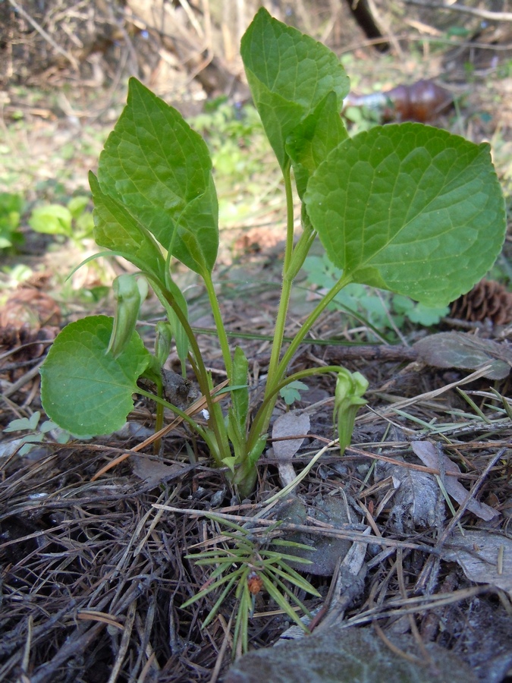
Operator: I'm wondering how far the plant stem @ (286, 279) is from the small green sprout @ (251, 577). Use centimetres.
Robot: About 7.6 centimeters.
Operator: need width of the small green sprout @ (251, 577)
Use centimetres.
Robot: About 2.9 centimeters.
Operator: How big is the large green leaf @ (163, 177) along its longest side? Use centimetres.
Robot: About 5.2 centimeters.
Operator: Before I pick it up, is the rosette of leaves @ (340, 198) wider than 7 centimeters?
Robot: Yep.
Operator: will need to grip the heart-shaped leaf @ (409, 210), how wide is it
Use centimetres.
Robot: About 4.9 centimeters.
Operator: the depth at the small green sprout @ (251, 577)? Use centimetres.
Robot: About 13.9 centimeters.
